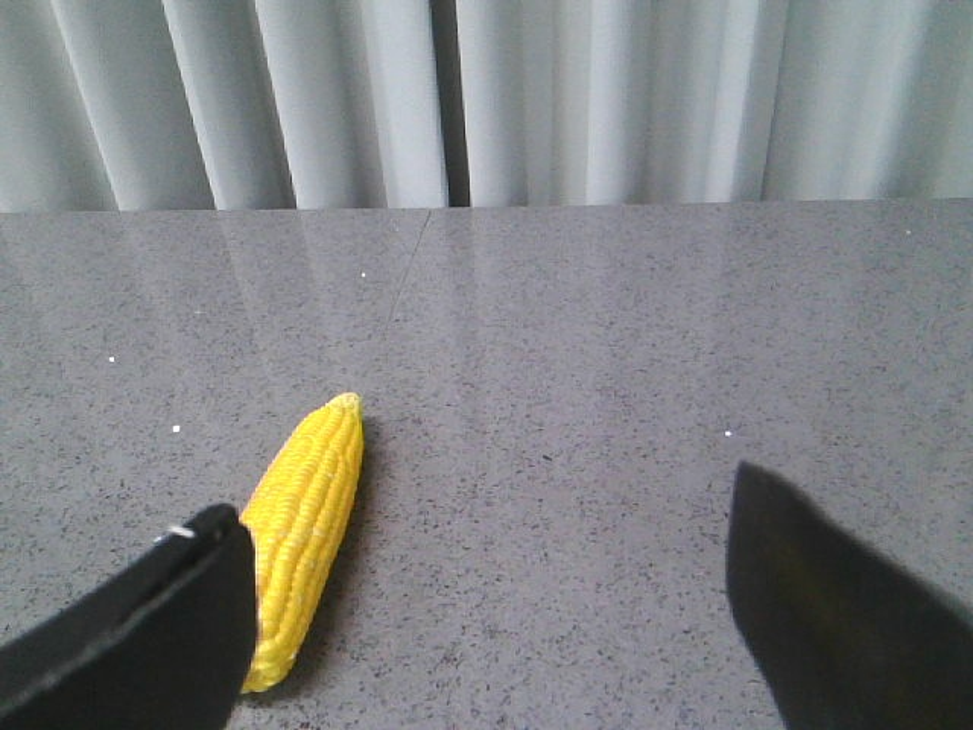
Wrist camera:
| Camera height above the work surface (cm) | 29.0 |
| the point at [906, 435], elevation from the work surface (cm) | 0.0 |
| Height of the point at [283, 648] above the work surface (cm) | 3.1 |
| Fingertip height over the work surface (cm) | 19.9 |
